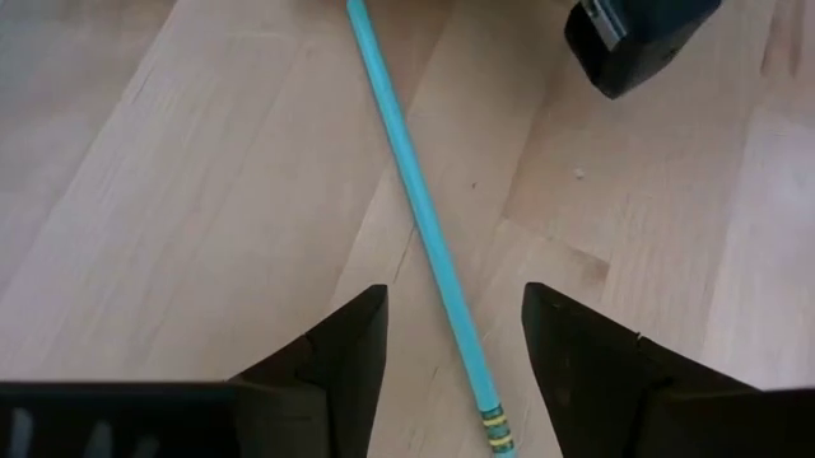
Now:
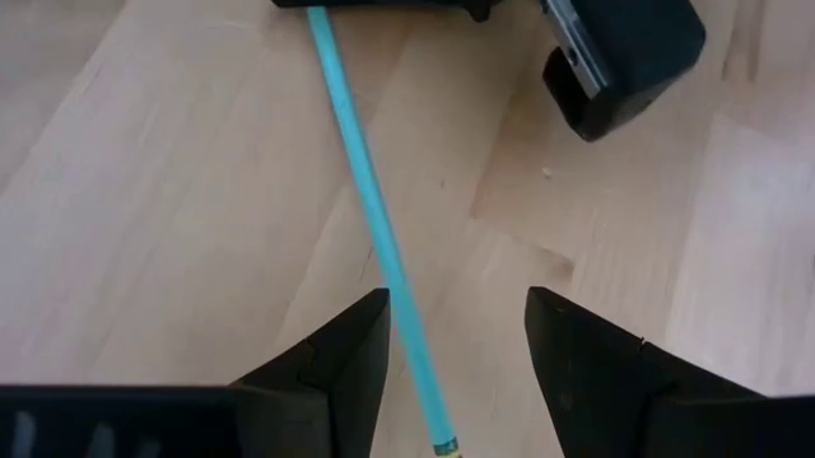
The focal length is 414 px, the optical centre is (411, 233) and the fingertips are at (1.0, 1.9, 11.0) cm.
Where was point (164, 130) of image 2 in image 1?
[205, 138]
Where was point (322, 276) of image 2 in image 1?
[357, 279]
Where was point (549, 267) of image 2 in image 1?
[583, 269]
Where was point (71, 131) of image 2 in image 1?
[118, 144]
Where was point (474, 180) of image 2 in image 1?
[507, 179]
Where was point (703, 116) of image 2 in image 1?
[743, 111]
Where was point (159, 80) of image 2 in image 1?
[200, 90]
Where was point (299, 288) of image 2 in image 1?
[334, 291]
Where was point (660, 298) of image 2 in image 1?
[699, 298]
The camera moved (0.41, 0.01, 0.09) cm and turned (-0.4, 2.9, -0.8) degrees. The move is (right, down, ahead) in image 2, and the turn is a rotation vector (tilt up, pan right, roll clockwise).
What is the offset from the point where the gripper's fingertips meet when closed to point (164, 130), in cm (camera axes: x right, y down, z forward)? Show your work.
Match in image 1: (205, 138)
Lens distortion: small
With the camera's turn undone = (205, 138) rotated by (0.4, -2.9, 0.8) degrees = (179, 129)
Disparity in x = 179 - 164 = 15 px
Pixels from centre = 179 - 411 = -232 px
Depth = (focal length · move right - pixels from centre · move ahead) / disparity = (414 · 0.41 - (-232) · 0.09) / 15 = (169.74 - (-20.88)) / 15 = 190.62 / 15 = 12.7 cm
Right of the camera = (x - centre x) · depth / focal length = (164 - 411) · 12.7 / 414 = -7.6 cm
Down from the camera = (y - centre y) · depth / focal length = (130 - 233) · 12.7 / 414 = -3.2 cm
From the fingertips = (right, down, depth) - fingertips = (-7.6, -3.2, 12.7) - (1.0, 1.9, 11.0) = (-8.6, -5.1, 1.7) cm
Between the fingers? no
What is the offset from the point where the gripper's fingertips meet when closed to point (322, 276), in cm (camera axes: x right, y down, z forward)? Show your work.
Match in image 1: (357, 279)
Lens distortion: small
With the camera's turn undone = (357, 279) rotated by (0.4, -2.9, 0.8) degrees = (335, 276)
Disparity in x = 335 - 322 = 13 px
Pixels from centre = 335 - 411 = -76 px
Depth = (focal length · move right - pixels from centre · move ahead) / disparity = (414 · 0.41 - (-76) · 0.09) / 13 = (169.74 - (-6.84)) / 13 = 176.58 / 13 = 13.6 cm
Right of the camera = (x - centre x) · depth / focal length = (322 - 411) · 13.6 / 414 = -2.9 cm
Down from the camera = (y - centre y) · depth / focal length = (276 - 233) · 13.6 / 414 = 1.4 cm
From the fingertips = (right, down, depth) - fingertips = (-2.9, 1.4, 13.6) - (1.0, 1.9, 11.0) = (-3.9, -0.5, 2.6) cm
Between the fingers? no
